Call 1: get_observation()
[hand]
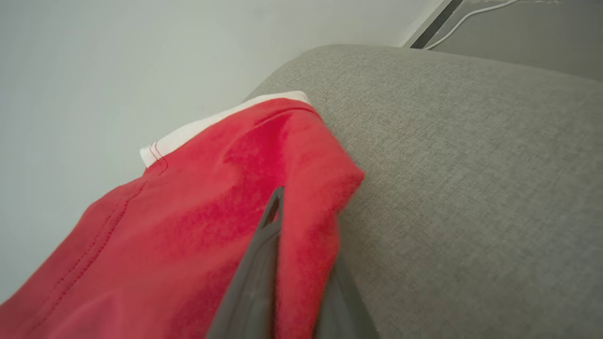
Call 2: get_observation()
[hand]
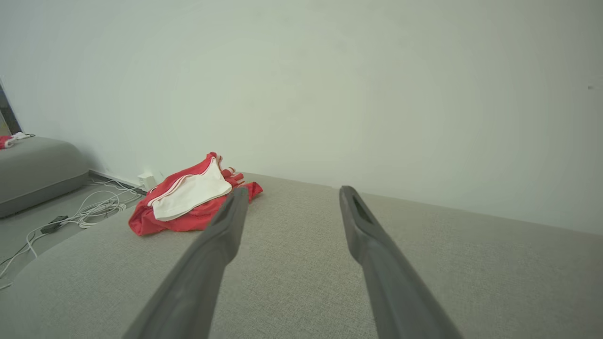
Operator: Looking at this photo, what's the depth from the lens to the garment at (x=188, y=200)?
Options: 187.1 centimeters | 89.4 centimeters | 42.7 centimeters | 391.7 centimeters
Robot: 42.7 centimeters
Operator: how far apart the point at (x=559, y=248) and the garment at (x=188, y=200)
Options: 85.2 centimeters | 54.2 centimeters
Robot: 54.2 centimeters
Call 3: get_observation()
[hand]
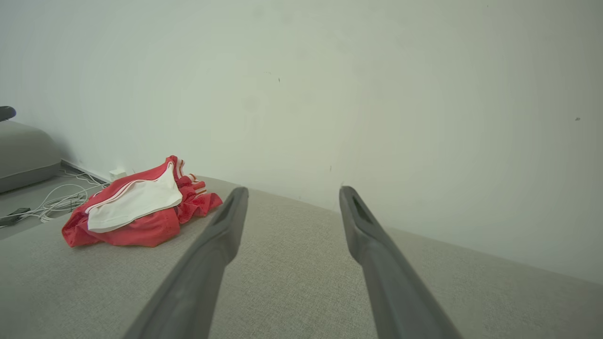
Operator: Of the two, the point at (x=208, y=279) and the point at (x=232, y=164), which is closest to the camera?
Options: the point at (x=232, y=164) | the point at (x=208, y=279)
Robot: the point at (x=208, y=279)
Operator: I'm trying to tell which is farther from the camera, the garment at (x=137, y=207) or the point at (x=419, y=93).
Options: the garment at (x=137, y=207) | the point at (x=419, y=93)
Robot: the point at (x=419, y=93)
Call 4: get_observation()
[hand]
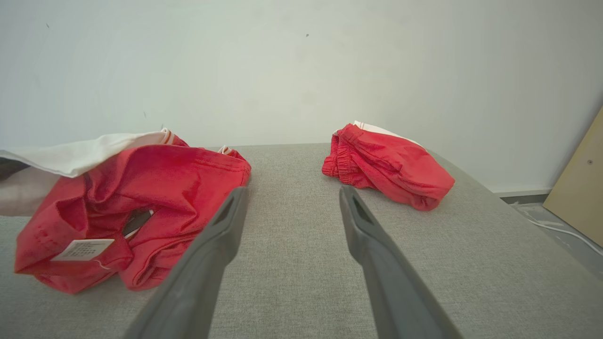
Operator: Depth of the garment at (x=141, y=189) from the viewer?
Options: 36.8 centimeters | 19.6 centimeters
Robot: 19.6 centimeters
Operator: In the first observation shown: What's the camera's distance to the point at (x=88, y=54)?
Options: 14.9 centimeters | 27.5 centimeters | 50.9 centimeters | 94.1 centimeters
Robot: 27.5 centimeters
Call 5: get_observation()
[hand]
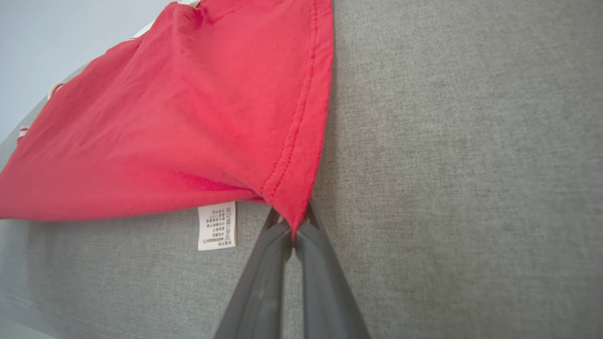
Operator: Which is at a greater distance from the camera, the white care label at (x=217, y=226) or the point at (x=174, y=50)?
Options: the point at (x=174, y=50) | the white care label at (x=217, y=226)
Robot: the point at (x=174, y=50)
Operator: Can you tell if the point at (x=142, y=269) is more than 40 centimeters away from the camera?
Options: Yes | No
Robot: No
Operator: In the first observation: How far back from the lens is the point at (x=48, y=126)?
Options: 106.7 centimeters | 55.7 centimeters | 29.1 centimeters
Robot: 29.1 centimeters
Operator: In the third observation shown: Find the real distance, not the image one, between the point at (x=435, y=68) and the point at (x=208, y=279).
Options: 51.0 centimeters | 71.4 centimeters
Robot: 51.0 centimeters
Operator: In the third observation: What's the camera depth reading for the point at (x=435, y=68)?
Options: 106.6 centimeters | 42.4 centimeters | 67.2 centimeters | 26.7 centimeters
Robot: 42.4 centimeters
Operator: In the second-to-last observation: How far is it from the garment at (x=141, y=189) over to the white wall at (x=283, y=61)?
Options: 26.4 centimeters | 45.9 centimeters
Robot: 45.9 centimeters
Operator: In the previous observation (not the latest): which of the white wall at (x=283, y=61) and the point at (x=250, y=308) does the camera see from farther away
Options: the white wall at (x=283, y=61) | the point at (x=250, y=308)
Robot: the white wall at (x=283, y=61)
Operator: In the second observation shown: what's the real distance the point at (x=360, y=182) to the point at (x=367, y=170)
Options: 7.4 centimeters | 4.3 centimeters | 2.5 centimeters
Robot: 4.3 centimeters
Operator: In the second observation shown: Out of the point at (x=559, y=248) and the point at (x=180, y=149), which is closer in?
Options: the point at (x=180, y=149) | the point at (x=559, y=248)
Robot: the point at (x=559, y=248)
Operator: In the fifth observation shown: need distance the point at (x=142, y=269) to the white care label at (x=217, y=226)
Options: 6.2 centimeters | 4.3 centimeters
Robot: 6.2 centimeters
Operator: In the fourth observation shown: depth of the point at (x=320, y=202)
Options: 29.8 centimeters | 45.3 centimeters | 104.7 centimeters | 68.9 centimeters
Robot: 29.8 centimeters
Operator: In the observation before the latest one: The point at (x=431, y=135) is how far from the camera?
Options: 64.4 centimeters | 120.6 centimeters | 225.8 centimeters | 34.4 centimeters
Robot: 64.4 centimeters
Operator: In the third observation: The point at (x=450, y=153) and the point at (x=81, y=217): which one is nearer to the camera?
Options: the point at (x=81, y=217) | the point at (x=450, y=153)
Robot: the point at (x=81, y=217)
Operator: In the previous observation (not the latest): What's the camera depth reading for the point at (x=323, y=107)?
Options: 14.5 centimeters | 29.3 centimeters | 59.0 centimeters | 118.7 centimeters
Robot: 59.0 centimeters
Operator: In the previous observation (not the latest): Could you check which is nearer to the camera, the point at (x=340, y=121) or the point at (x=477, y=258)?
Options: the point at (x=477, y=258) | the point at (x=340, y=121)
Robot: the point at (x=477, y=258)
